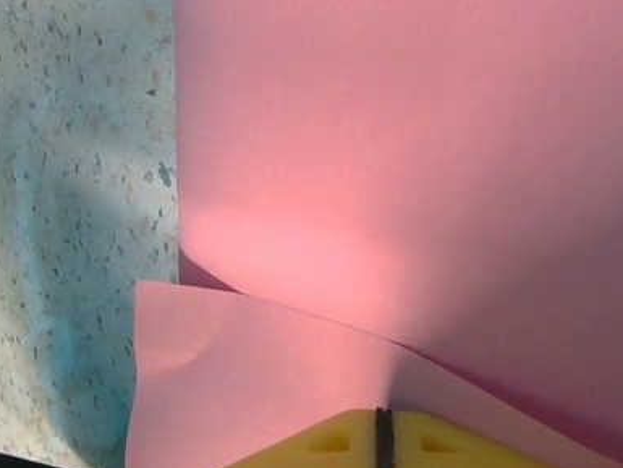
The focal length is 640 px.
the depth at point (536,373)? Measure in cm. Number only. 7.7
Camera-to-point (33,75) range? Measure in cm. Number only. 16.1
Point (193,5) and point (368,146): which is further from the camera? point (193,5)
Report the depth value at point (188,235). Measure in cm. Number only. 12.5
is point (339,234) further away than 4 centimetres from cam Yep
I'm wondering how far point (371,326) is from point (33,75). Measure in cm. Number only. 11.4
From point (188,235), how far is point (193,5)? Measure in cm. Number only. 4.2
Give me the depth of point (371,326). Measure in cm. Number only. 9.6
